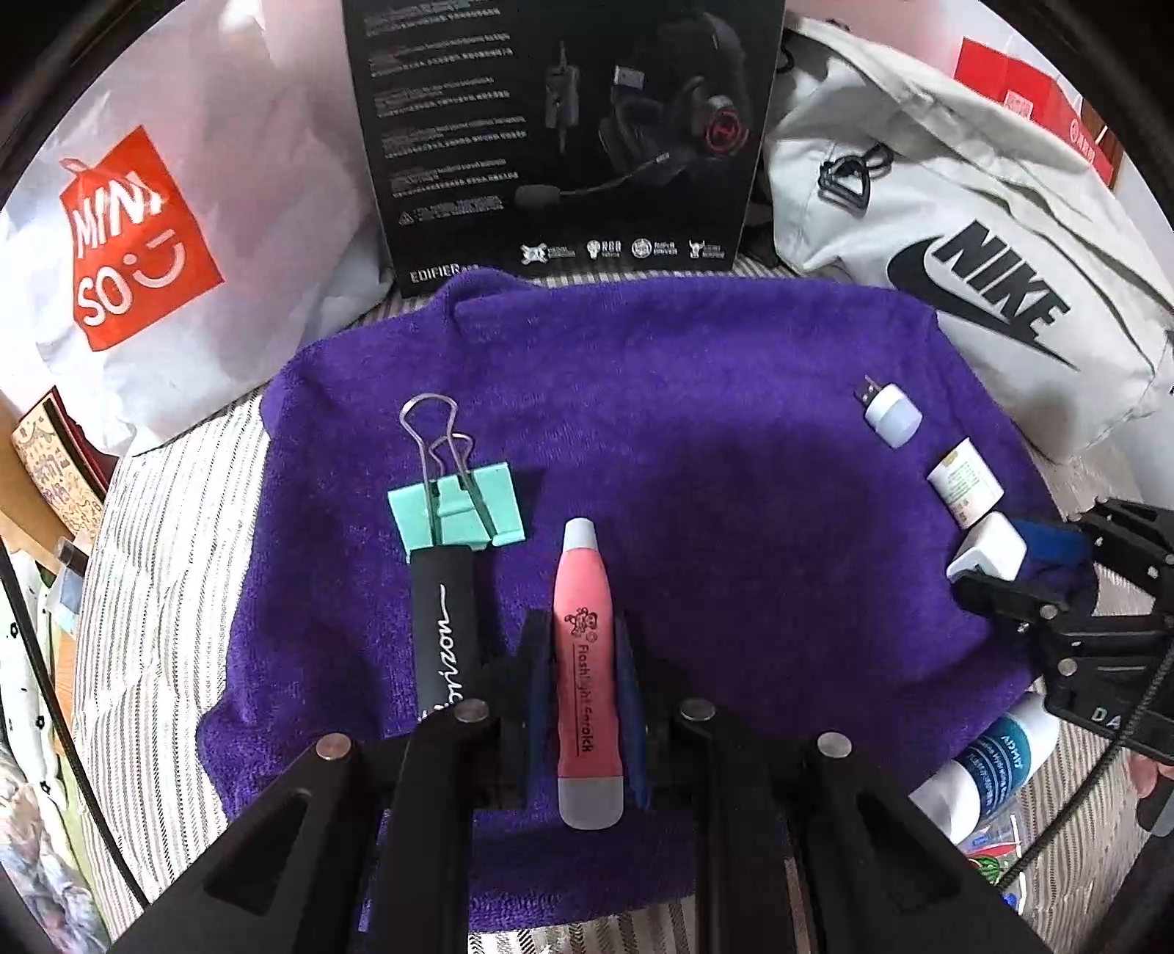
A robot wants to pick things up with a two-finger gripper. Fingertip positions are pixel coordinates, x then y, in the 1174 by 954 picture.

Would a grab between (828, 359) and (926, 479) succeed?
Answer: No

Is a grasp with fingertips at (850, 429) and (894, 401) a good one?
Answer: Yes

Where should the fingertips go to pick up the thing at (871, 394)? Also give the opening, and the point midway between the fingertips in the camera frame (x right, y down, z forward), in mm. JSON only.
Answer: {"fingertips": [[852, 451], [925, 422]], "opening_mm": 66, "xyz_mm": [147, -35, 173]}

